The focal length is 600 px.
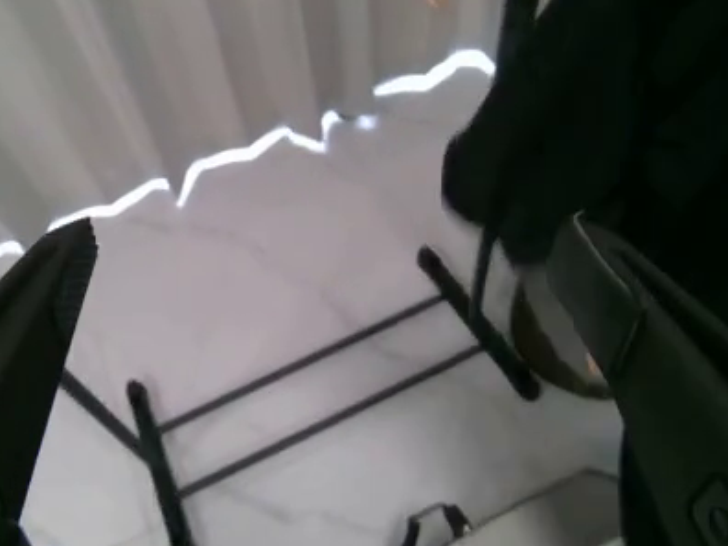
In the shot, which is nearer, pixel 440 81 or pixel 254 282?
pixel 254 282

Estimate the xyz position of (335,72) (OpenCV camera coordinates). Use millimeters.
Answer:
(-77, -521, 1545)

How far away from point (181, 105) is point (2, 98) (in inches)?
16.09

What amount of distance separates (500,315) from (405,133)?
1.956 feet

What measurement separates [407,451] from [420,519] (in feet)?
0.403

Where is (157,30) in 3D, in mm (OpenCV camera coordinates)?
(-453, -534, 1244)

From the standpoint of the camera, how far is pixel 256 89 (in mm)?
1495

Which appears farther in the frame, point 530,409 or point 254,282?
point 254,282

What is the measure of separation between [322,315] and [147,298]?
422 mm

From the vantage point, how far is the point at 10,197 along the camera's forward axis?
1.329 metres

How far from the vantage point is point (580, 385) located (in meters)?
1.191

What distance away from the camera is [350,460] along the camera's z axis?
3.792 feet

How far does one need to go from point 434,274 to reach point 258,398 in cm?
47.1

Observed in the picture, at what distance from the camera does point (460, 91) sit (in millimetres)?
1720

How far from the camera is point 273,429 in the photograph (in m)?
1.190

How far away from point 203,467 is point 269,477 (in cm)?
13.3

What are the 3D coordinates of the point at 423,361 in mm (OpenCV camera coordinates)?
(117, 182, 1272)

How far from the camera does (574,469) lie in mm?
1150

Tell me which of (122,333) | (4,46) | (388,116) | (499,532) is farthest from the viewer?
(388,116)

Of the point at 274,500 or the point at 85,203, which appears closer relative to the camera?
the point at 274,500

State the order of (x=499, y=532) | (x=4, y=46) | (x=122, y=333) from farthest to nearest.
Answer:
(x=122, y=333) → (x=4, y=46) → (x=499, y=532)

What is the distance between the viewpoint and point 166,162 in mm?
1498

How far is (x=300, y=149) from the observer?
63.82 inches
